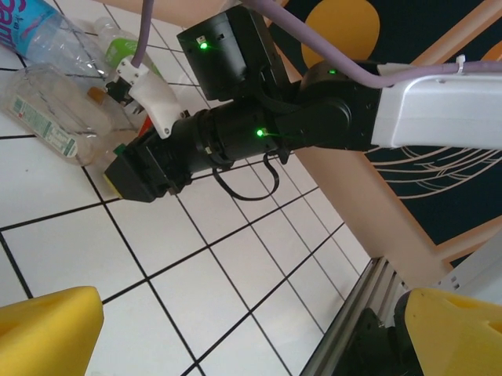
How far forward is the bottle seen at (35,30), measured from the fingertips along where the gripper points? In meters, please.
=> around 0.327m
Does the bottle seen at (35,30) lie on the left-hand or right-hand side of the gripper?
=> left
